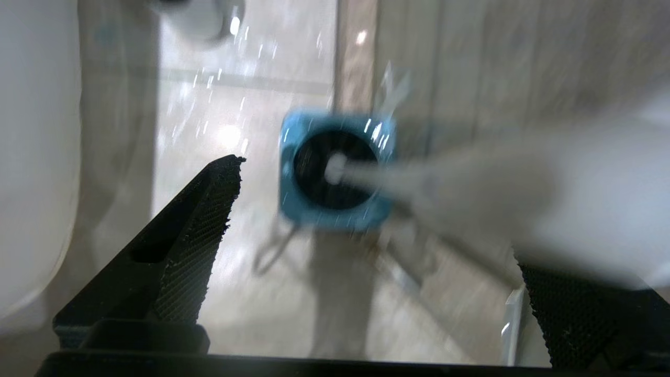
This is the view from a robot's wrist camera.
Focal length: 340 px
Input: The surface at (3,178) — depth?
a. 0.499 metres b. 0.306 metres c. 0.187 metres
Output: b.
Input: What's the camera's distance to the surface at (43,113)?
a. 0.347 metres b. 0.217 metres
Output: a.
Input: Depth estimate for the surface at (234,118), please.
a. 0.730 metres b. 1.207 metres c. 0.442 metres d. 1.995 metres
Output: c.
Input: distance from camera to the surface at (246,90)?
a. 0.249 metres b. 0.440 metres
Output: b.
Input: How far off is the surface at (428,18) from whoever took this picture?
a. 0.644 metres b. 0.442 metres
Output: b.
